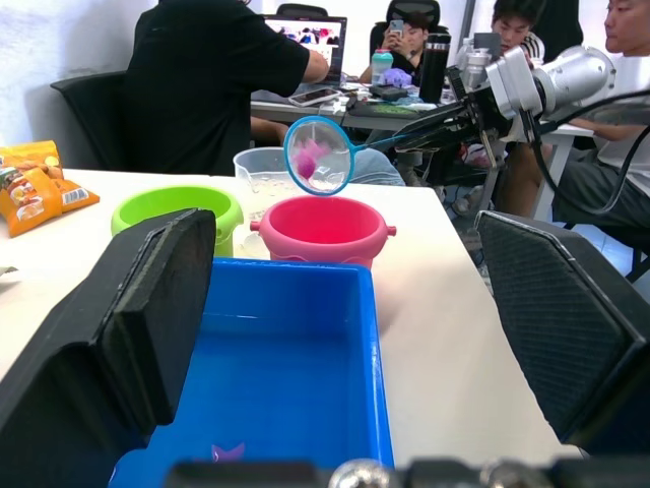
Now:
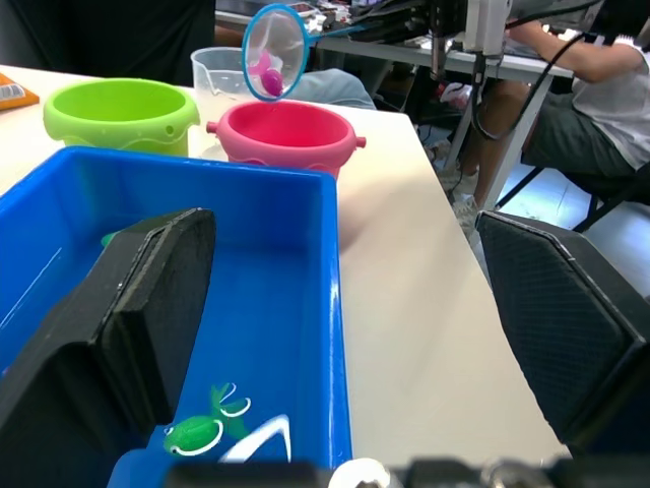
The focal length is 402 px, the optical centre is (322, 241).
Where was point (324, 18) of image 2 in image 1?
[347, 99]
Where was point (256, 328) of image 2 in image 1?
[304, 421]
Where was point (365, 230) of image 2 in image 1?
[401, 311]
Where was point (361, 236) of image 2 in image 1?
[398, 318]
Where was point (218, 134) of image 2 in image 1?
[261, 233]
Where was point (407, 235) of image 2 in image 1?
[443, 314]
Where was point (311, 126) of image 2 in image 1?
[344, 217]
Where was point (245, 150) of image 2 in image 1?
[286, 248]
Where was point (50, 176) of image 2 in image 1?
hidden
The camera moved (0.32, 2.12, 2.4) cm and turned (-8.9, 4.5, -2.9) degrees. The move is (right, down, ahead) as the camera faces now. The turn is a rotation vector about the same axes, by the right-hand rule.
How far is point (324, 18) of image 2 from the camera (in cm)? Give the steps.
Same point in image 1: (347, 99)
Lens distortion: small
With the camera's turn undone = (347, 99) rotated by (8.9, -4.5, 2.9) degrees = (325, 25)
Shift in y = 25 - 18 = 7 px, too small to triangulate
Depth by eye ≈ 118.2 cm
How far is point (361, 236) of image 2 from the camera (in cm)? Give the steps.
Same point in image 1: (398, 318)
Lens distortion: small
With the camera's turn undone = (398, 318) rotated by (8.9, -4.5, 2.9) degrees = (362, 257)
Shift in y = 257 - 236 = 21 px
Pixels from centre = 257 - 241 = 16 px
Depth = (focal length × move down - pixels from centre × move ahead) / shift = (402 × 2.12 - 16 × 2.4) / 21 = (852.24 - 38.4) / 21 = 813.84 / 21 = 38.8 cm
